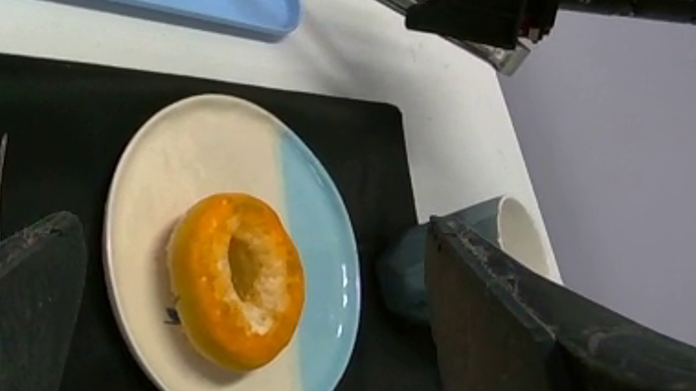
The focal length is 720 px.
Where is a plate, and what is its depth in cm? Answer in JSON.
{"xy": [210, 144], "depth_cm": 46.0}
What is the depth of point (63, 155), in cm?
38.4
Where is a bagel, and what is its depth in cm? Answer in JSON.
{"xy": [239, 281], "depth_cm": 41.5}
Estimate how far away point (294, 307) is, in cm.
41.5
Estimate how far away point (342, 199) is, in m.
0.54
